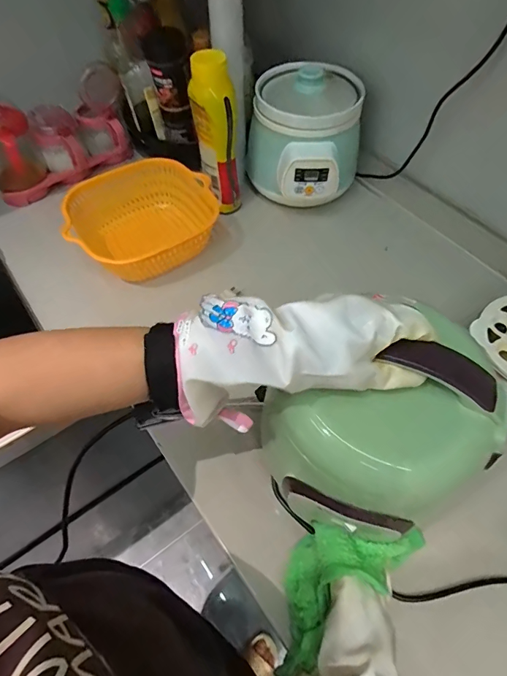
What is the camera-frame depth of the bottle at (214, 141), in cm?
69.5
